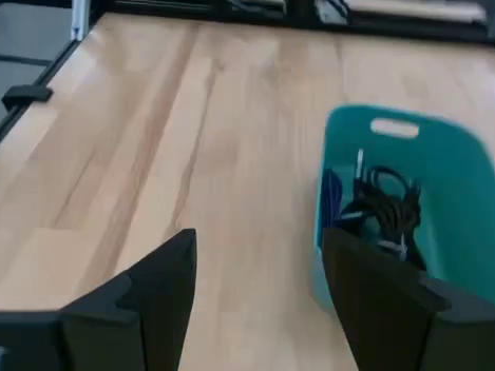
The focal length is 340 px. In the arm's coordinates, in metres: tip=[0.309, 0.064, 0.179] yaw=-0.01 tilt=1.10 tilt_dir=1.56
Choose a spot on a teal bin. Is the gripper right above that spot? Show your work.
Teal bin: pixel (467, 234)
Where the gripper would land: below the picture
Offset right in the picture: about 0.204 m
Offset up in the picture: about 0.111 m
Picture right, in the arm's axes = (cos(yaw), sin(yaw)) = (cos(-0.01), sin(-0.01)) = (1.000, -0.010)
Picture up, in the arm's axes = (-sin(yaw), cos(yaw)) = (0.010, 1.000)
Move = offset right * picture right + offset up * picture up = 0.204 * (1.000, -0.010) + 0.111 * (0.010, 1.000) = (0.205, 0.109) m
Goal = tip + move = (0.309, 0.064) + (0.205, 0.109) = (0.514, 0.173) m
Distance to move = sqrt(0.205^2 + 0.109^2) = 0.232 m
Lined up (within 0.02 m)? 0.232 >= 0.02, so no
